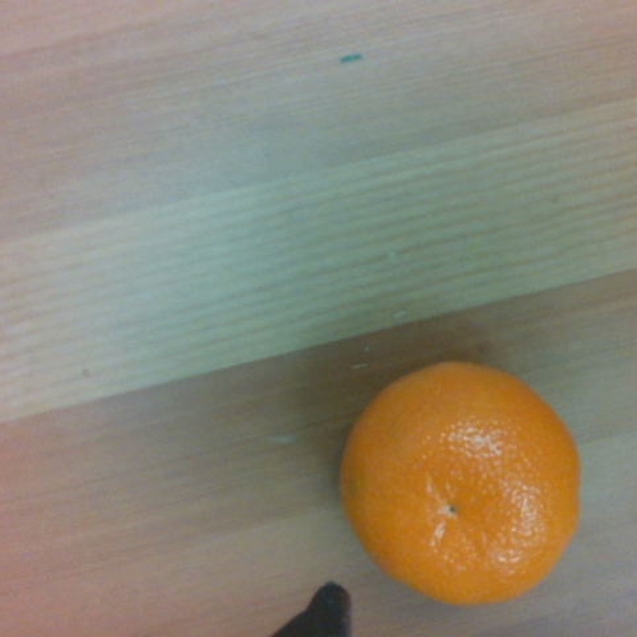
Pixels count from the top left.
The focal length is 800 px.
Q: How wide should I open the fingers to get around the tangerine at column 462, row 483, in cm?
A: In reality, the tangerine at column 462, row 483 is 4.9 centimeters wide.
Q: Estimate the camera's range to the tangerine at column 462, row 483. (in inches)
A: The range from the camera to the tangerine at column 462, row 483 is 6.1 inches.
